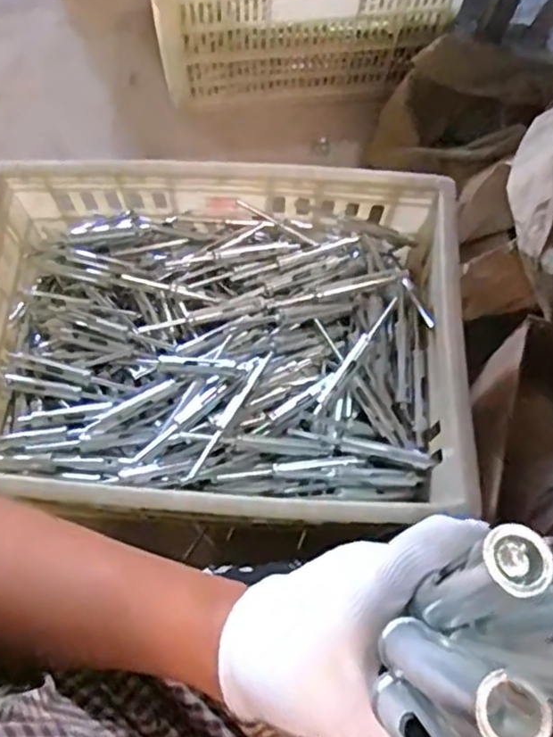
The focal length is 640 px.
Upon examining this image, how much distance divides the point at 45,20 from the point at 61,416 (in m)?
0.789

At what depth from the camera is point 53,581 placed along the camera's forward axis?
30.6cm

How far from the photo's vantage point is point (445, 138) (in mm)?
980

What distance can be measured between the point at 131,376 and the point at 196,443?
0.110 meters

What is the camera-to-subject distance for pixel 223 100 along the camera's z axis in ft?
3.433

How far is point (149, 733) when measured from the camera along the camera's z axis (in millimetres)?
361

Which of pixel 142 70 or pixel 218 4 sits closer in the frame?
pixel 218 4

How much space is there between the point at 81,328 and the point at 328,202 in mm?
313

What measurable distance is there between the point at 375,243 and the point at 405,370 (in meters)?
0.172

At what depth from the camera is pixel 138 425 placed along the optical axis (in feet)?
2.233

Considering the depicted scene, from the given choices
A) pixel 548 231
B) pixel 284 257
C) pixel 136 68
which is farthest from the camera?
pixel 136 68

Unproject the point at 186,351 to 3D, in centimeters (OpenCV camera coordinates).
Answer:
(-9.8, -1.8, 69.6)

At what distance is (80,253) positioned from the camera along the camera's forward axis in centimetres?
73.2

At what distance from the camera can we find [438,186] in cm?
68.7

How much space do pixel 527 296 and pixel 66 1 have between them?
99.3 centimetres

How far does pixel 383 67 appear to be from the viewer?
1.004 m

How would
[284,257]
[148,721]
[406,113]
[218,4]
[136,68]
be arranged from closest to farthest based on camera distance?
[148,721]
[284,257]
[218,4]
[406,113]
[136,68]

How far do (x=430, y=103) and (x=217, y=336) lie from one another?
522 millimetres

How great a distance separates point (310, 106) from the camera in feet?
3.535

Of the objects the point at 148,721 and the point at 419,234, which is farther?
the point at 419,234

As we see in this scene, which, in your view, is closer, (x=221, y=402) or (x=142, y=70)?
(x=221, y=402)

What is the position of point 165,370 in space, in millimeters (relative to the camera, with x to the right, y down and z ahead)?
(-120, 2, 689)

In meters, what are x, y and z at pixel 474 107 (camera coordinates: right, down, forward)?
(0.291, -0.386, 0.944)
